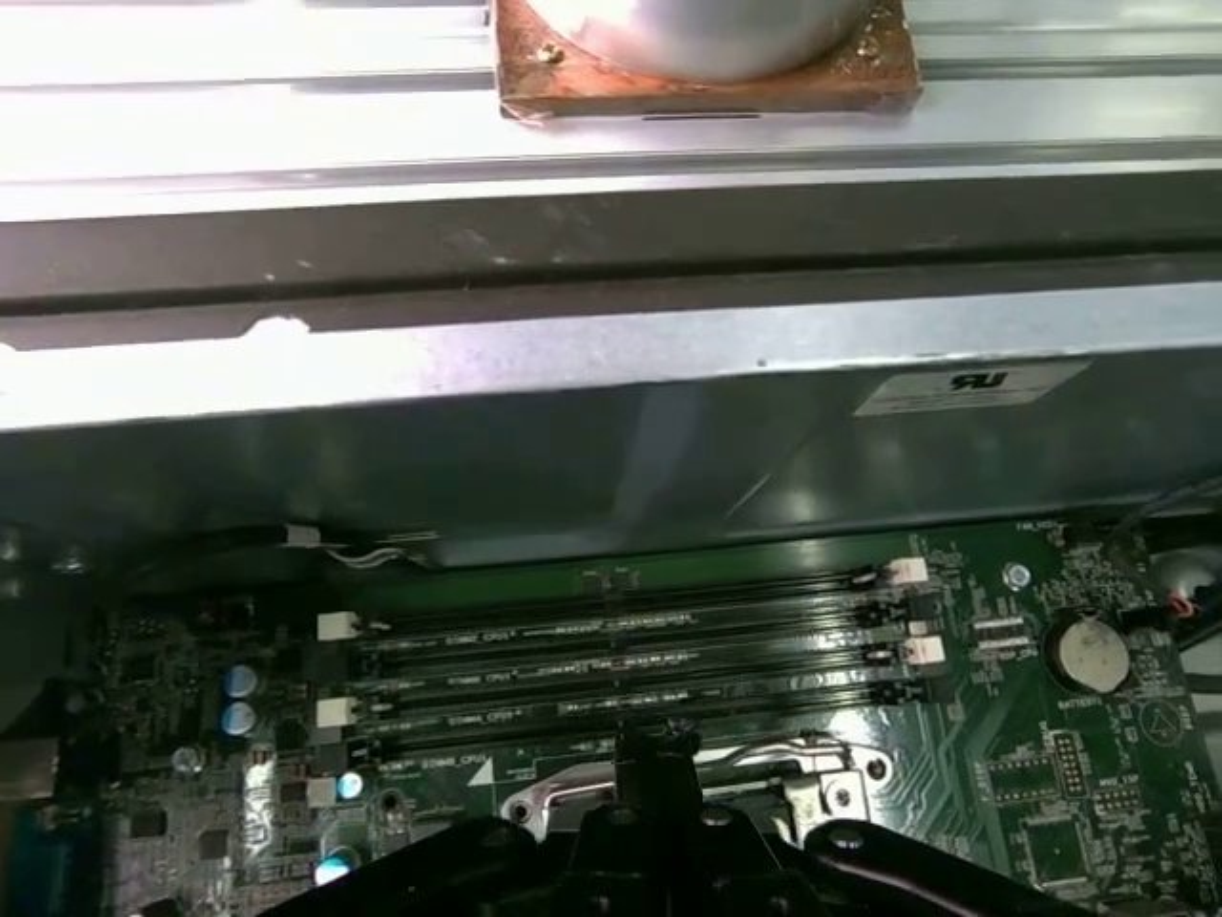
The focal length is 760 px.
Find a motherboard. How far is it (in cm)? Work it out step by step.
Location: (969, 688)
Opposite edges: (108, 723), (1192, 712)
Size in the image = sqrt((1192 - 108)^2 + (723 - 712)^2) = 1084 px
Physical size ≈ 29.6 cm
Depth = focal length * physical size / size in the image = 760 * 29.6 / 1084 = 20.8 cm
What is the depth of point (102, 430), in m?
0.064
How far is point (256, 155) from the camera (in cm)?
25.5
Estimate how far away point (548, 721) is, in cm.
20.0
